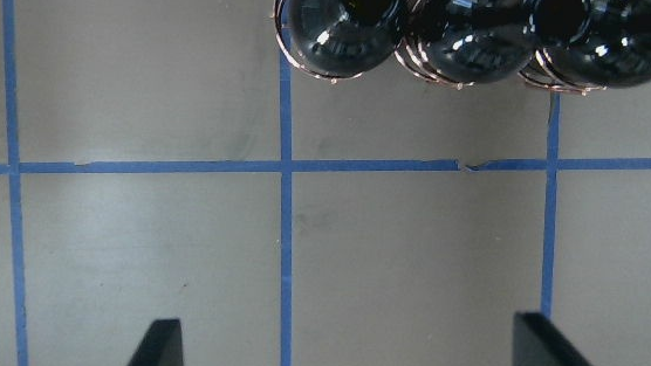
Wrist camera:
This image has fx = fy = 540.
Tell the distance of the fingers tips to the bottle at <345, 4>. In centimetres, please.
~12.7cm
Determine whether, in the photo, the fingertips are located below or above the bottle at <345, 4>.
below
